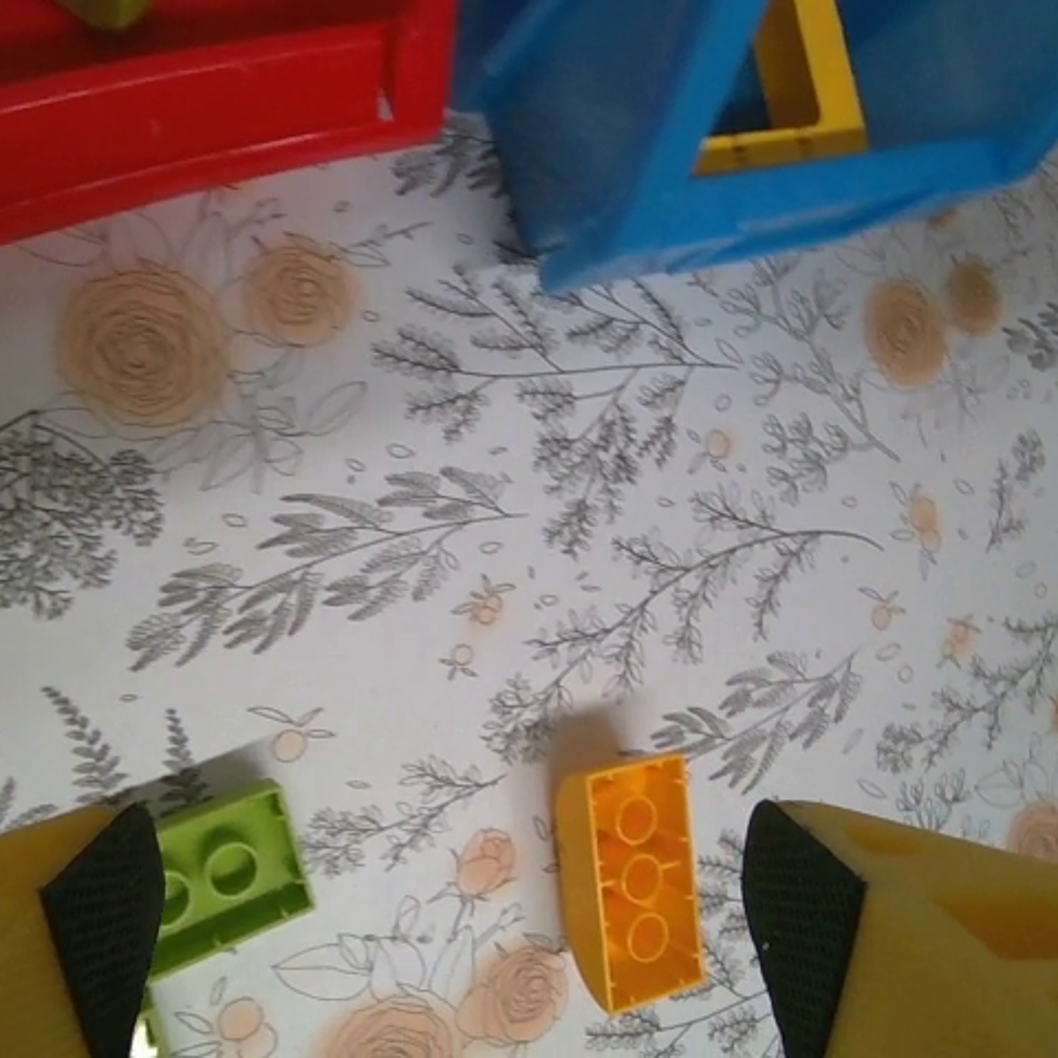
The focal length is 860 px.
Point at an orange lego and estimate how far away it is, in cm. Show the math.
Pixel: (620, 816)
Edges: (617, 767), (640, 1004)
Apparent size = sqrt((640 - 617)^2 + (1004 - 767)^2) = 238 px
Real size ≈ 6.2 cm
Distance = focal length * real size / apparent size = 860 * 6.2 / 238 = 22.4 cm
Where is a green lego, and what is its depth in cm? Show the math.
Pixel: (234, 876)
Edges: (188, 809), (236, 942)
Apparent size = sqrt((236 - 188)^2 + (942 - 809)^2) = 141 px
Real size ≈ 3.4 cm
Distance = focal length * real size / apparent size = 860 * 3.4 / 141 = 20.7 cm
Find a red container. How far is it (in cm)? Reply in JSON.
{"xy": [14, 122], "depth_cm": 15.8}
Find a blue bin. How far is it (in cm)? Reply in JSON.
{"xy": [600, 98], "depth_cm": 19.0}
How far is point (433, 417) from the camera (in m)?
0.236
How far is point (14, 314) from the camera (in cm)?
19.7
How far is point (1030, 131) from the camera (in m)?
0.236
